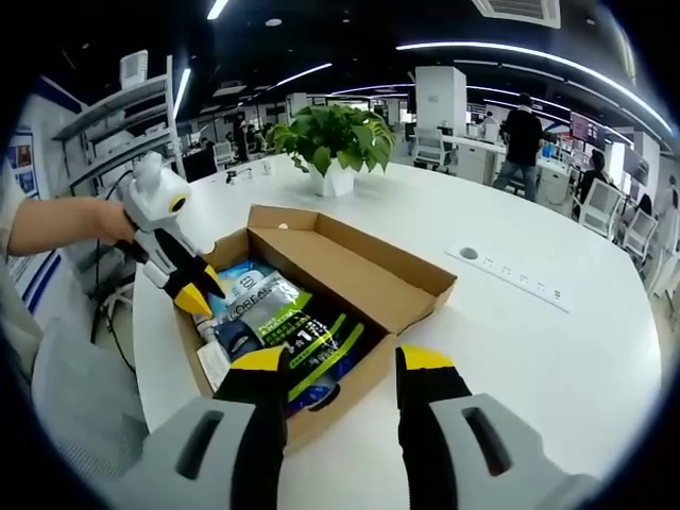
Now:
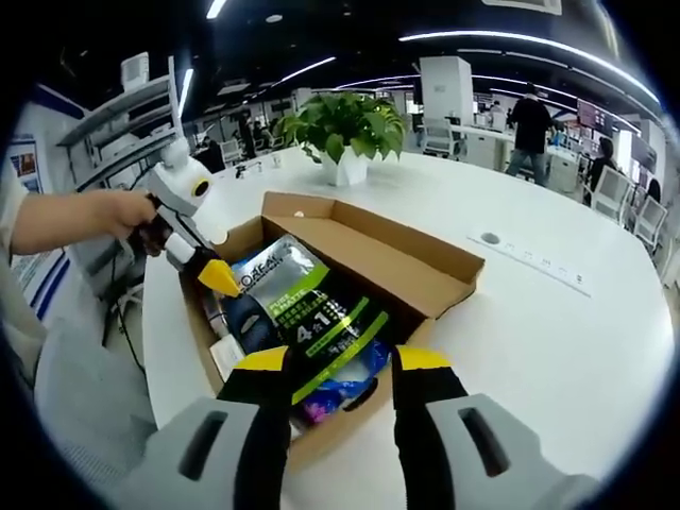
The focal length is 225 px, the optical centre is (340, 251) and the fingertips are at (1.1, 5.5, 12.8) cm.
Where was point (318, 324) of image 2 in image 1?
[300, 340]
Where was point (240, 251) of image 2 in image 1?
[226, 260]
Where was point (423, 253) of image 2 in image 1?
[398, 268]
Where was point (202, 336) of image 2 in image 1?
[190, 340]
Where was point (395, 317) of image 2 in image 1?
[369, 328]
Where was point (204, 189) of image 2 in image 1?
[181, 205]
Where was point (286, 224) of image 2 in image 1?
[269, 238]
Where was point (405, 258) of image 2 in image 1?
[381, 273]
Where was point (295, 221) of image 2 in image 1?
[279, 233]
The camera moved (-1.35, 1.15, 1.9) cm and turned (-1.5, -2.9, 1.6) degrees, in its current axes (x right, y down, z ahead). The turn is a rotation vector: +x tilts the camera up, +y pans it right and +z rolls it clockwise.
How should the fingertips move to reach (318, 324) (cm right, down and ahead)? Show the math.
Match in image 1: (300, 340)
Lens distortion: too large to triangulate
Estimated depth ≈ 18.4 cm
Right of the camera ≈ -1.9 cm
Down from the camera ≈ 6.3 cm
From the fingertips = (right, down, depth) - fingertips = (-1.9, 6.3, 18.4) - (1.1, 5.5, 12.8) = (-3.0, 0.8, 5.6) cm
Between the fingers? no
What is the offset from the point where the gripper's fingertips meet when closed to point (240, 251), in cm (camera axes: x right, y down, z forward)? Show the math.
Match in image 1: (226, 260)
Lens distortion: small
With the camera's turn undone = (226, 260) rotated by (1.5, 2.9, -1.6) degrees = (240, 257)
Shift in y = 257 - 251 = 6 px, too small to triangulate
Estimated depth ≈ 33.0 cm
Right of the camera ≈ -15.8 cm
Down from the camera ≈ 0.0 cm
From the fingertips = (right, down, depth) - fingertips = (-15.8, 0.0, 33.0) - (1.1, 5.5, 12.8) = (-16.9, -5.5, 20.2) cm
Between the fingers? no
